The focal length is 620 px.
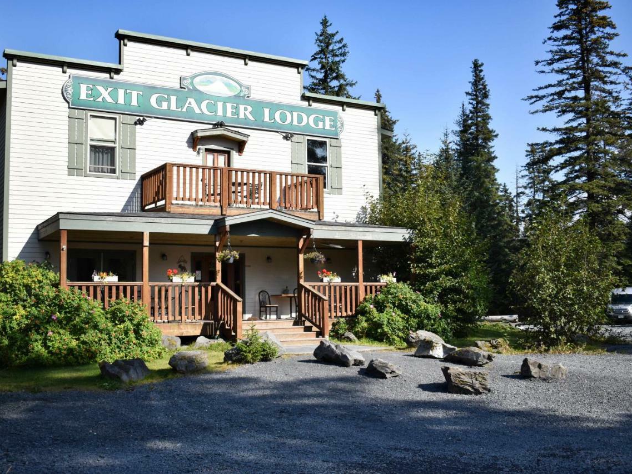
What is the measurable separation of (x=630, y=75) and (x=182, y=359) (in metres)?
32.6

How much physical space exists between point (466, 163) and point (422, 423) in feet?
139

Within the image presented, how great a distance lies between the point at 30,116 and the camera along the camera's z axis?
51.5ft

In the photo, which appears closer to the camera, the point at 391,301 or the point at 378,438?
the point at 378,438

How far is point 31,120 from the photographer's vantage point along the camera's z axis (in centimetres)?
1571

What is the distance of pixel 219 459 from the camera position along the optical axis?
20.0ft

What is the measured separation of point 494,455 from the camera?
644cm

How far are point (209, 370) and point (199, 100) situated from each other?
9.61 m

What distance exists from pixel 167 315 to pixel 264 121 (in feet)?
22.9

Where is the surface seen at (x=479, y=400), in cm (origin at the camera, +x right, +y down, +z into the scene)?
(239, 240, 908)

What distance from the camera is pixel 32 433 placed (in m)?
6.88

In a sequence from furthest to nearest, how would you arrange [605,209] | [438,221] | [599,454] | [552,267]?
[605,209], [438,221], [552,267], [599,454]

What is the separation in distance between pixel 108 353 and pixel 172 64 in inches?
369

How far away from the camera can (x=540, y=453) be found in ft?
21.5

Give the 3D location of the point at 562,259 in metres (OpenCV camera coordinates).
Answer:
(5.81, 0.52, 14.70)

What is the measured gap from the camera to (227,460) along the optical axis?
6.07 m

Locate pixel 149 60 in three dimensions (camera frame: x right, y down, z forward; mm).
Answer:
(-4722, -5005, 17364)

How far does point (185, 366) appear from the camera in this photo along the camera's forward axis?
10444 mm

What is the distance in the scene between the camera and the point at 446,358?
12.5 m

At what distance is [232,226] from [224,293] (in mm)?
1666

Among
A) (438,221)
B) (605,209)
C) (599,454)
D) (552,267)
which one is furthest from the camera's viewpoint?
(605,209)

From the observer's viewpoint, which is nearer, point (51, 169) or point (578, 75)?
point (51, 169)
